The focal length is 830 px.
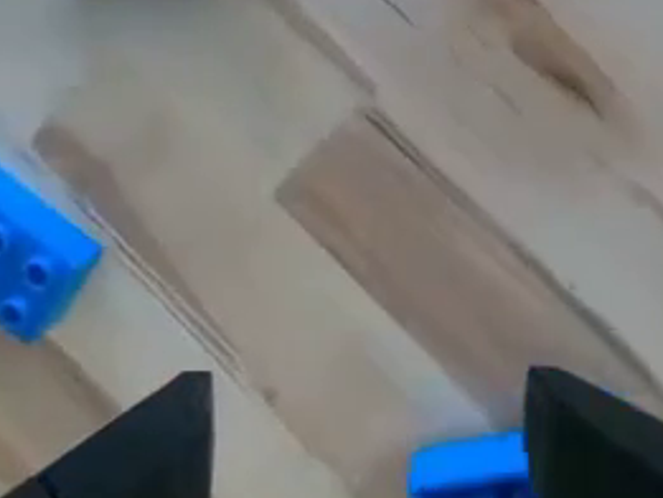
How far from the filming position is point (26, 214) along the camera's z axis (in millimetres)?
240

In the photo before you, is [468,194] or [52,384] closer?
[468,194]

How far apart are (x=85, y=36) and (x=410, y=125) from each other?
0.317 ft

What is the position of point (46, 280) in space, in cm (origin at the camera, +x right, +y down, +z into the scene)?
(-8.2, 0.9, 23.5)

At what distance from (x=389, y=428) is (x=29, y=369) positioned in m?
0.120

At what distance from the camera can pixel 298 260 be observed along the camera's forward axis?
0.243 metres

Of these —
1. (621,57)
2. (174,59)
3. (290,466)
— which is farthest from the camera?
(290,466)

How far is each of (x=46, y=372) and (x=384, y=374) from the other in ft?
0.366

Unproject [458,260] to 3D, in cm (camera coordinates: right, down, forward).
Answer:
(3.5, 0.3, 23.5)

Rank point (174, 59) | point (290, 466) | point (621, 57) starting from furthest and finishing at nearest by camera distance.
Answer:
point (290, 466) > point (174, 59) > point (621, 57)

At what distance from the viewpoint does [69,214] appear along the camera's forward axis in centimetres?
25.1

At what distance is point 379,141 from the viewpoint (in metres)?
0.229

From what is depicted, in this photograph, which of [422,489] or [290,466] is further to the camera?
[290,466]

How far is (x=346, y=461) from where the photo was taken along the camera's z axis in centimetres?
25.8

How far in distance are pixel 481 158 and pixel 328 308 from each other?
62 millimetres

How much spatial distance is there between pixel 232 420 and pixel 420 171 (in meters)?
0.099

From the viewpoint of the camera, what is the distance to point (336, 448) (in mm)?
257

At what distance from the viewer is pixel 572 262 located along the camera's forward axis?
0.753ft

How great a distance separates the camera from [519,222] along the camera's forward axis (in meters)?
0.229

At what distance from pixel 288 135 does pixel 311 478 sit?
0.109m

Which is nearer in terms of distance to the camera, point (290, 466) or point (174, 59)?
point (174, 59)

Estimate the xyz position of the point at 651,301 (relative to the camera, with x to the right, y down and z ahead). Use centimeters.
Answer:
(8.7, 1.4, 22.9)

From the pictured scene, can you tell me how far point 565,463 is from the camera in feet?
0.305
